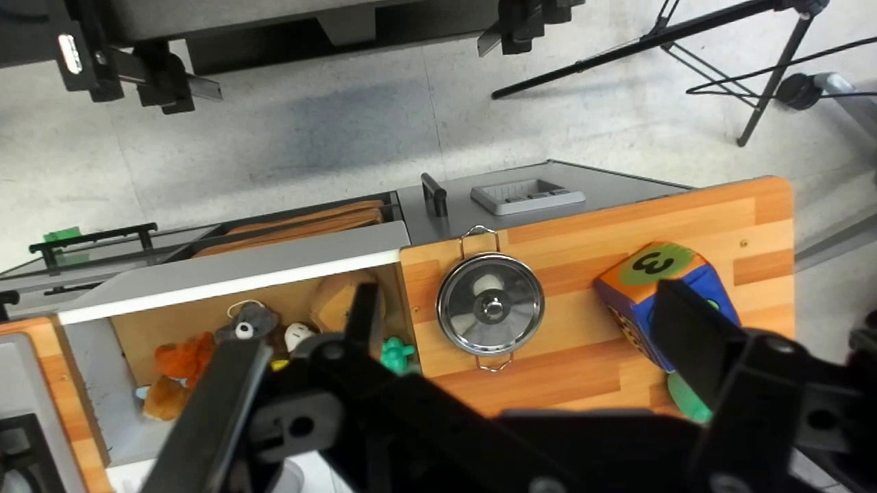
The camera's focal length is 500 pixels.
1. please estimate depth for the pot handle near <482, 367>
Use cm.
From the lens, the pot handle near <482, 367> is about 50.9 cm away.
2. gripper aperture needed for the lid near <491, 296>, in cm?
The breadth of the lid near <491, 296> is about 10.0 cm.
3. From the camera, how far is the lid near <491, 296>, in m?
The z-distance from the camera to the lid near <491, 296> is 0.473 m.
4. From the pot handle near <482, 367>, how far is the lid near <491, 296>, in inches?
The direct distance between the pot handle near <482, 367> and the lid near <491, 296> works out to 3.3 in.
